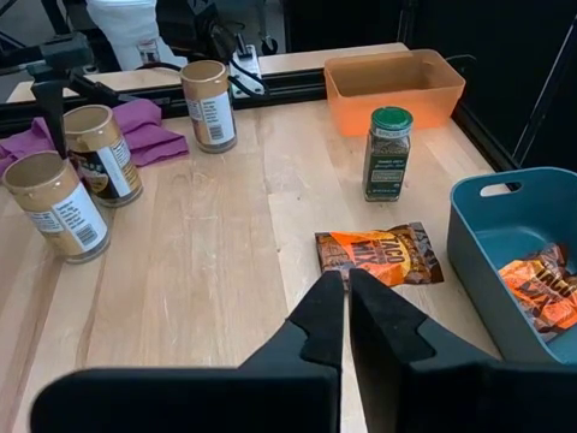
Seen through the back of a slide of this image, which side holds the orange bin at <408, 79>, left or right?
left
The packet at <392, 251> would linger in the frame longest under a pan in which direction, left or right?
right
